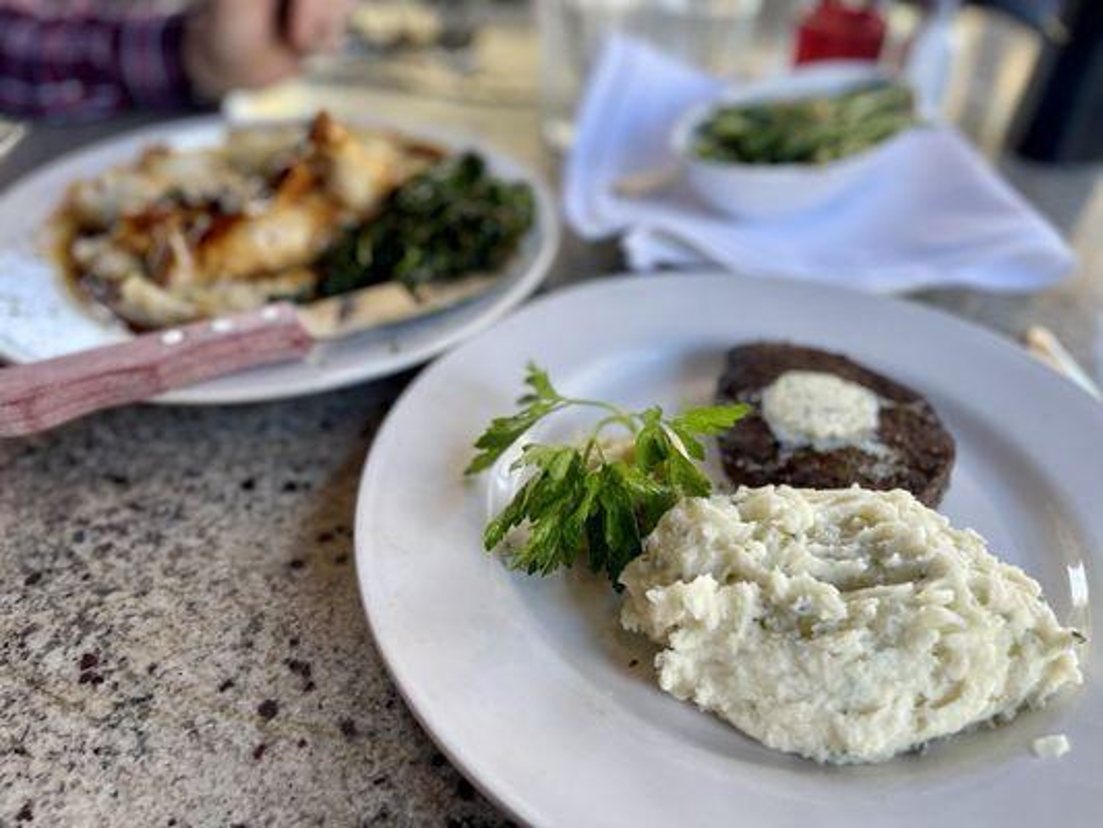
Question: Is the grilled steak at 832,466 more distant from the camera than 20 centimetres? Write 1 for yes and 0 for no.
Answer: 1

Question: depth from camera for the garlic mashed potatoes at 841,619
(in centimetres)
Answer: 44.6 centimetres

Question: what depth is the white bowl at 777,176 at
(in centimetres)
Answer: 69.2 centimetres

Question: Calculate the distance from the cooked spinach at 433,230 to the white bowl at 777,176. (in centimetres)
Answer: 18.2 centimetres

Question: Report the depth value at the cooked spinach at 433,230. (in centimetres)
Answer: 65.8 centimetres

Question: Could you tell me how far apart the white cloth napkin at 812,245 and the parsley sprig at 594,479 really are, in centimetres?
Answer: 28.4 centimetres

